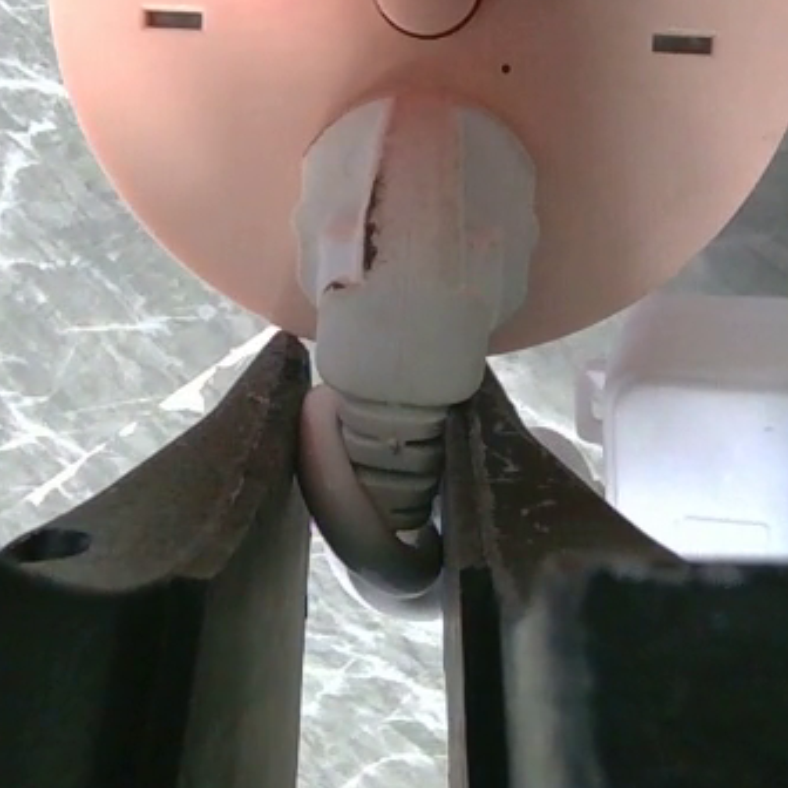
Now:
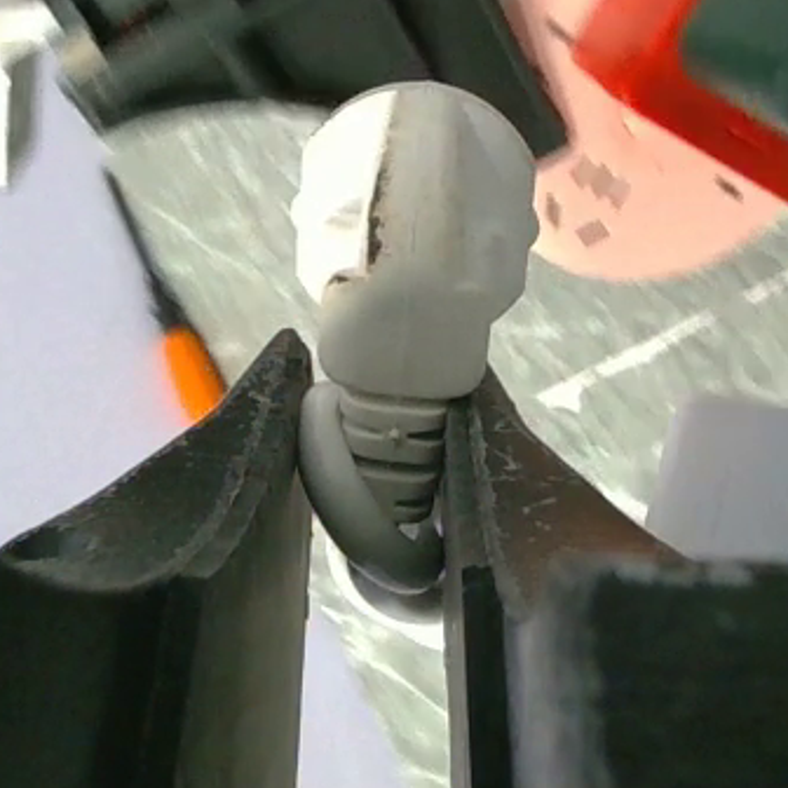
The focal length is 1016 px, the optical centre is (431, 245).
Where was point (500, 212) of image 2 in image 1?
moved
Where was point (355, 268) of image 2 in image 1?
moved
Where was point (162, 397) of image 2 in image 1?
out of view
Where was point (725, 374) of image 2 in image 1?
hidden
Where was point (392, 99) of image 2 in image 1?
moved
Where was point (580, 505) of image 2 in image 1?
on the gripper
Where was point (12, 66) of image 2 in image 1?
out of view
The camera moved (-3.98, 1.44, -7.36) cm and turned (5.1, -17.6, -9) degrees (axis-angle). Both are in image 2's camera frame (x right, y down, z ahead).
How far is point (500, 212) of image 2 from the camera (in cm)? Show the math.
In image 1: it moved, so can't triangulate
Depth ~ 12.0 cm
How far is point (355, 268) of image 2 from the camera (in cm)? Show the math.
In image 1: it moved, so can't triangulate
Depth ~ 11.3 cm
